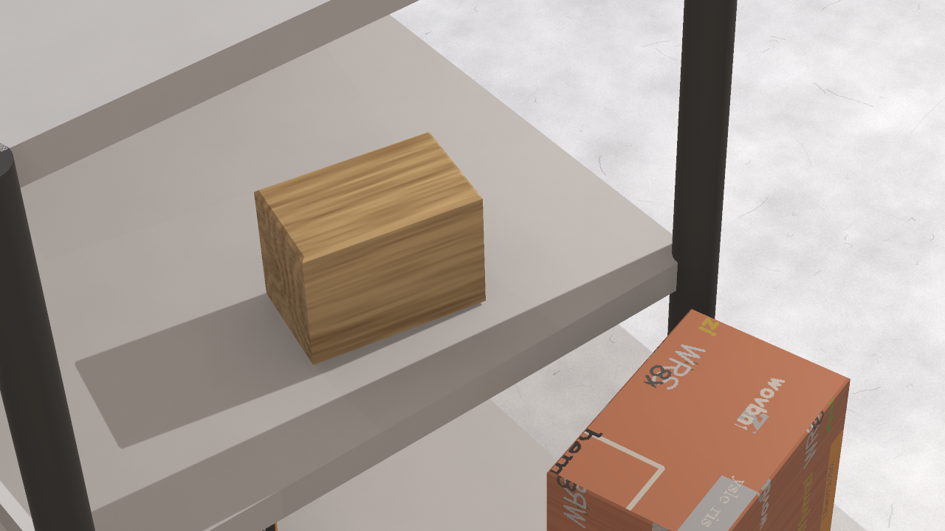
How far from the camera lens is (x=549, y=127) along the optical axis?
1.144 meters

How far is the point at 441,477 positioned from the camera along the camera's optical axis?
94.8cm

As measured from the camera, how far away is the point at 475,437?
38.00 inches

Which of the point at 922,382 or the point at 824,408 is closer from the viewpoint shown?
the point at 824,408

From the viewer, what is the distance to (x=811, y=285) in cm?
105.1

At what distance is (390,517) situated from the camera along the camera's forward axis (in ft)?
3.059

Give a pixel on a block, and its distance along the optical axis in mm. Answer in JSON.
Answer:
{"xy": [371, 246], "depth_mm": 726}

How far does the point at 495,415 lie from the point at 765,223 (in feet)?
0.640

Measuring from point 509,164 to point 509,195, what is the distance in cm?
1.8

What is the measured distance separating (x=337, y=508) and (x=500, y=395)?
106 mm

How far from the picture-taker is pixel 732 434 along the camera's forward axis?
0.736 meters

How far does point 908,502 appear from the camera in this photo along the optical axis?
0.949 meters

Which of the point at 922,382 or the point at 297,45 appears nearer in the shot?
the point at 297,45

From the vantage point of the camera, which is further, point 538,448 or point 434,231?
point 538,448

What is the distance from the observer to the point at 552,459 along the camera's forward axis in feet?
3.132

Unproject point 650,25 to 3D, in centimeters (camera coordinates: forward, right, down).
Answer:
(120.7, 9.8, -13.3)

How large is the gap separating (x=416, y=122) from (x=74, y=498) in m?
0.262

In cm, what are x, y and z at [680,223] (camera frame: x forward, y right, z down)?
(77.0, 7.3, -1.5)
